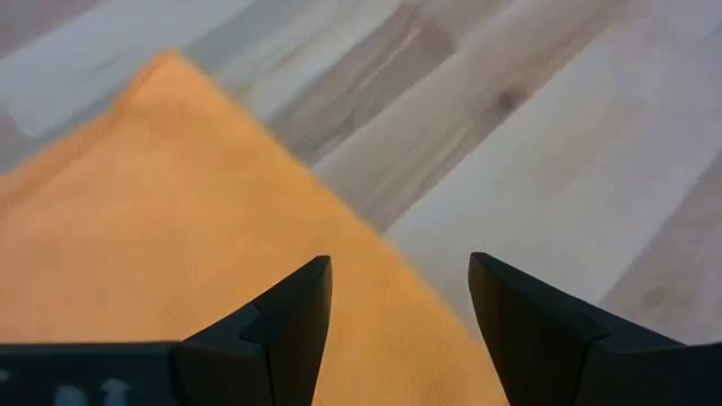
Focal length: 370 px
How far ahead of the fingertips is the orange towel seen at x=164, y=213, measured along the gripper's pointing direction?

45 mm.

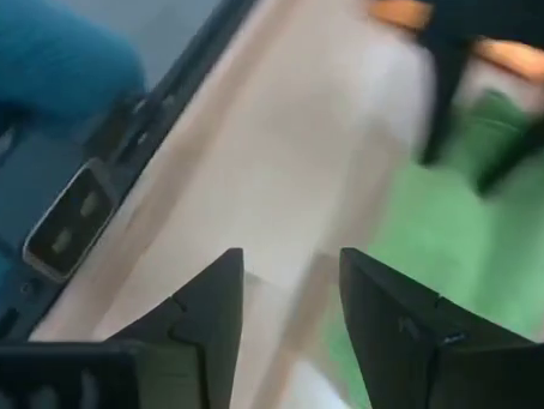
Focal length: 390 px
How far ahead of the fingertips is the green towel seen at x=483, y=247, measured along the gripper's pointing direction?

98 mm.

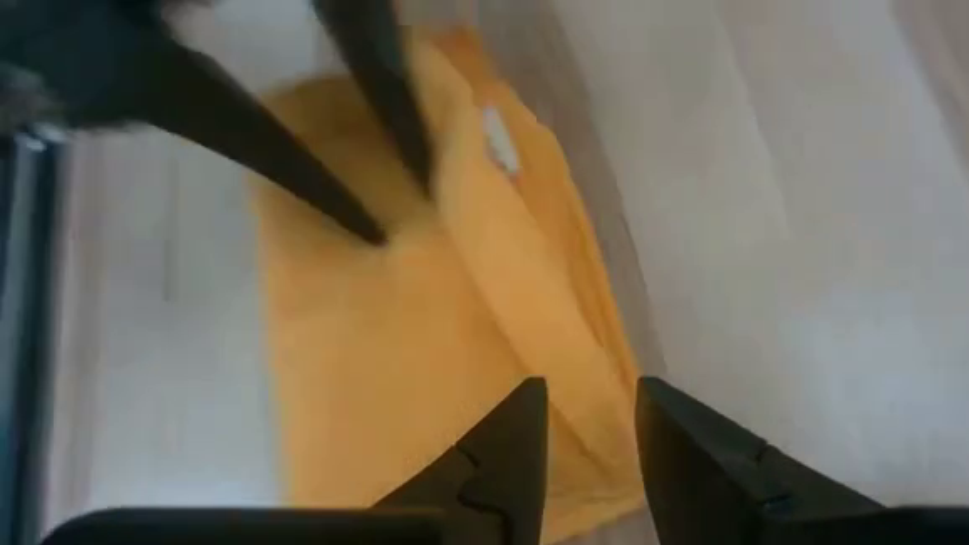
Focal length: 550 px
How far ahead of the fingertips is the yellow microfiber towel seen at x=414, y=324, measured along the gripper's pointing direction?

72 mm.

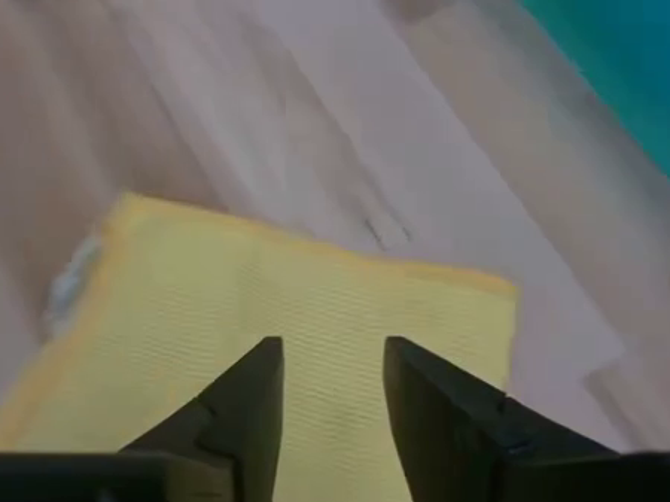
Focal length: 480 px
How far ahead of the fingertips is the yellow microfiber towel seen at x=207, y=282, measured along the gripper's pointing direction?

60 mm.

